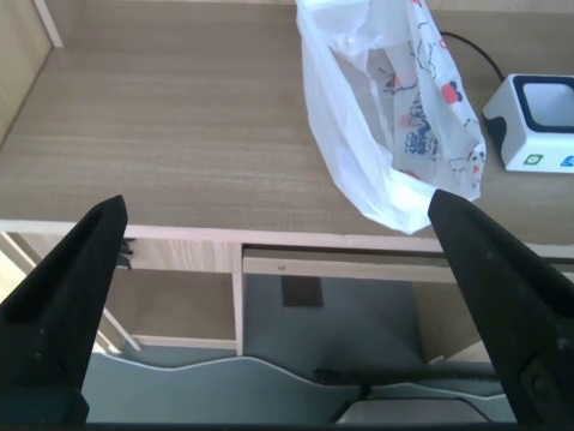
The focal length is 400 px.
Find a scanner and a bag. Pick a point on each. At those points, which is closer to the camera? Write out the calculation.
Scanner: pixel (549, 118), depth ≈ 46.3 cm
Bag: pixel (391, 119), depth ≈ 52.8 cm
Compare the depths: 46.3 < 52.8
Closer: scanner
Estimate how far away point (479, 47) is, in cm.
62.5
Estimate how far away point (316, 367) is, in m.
1.02
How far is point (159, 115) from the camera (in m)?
0.54
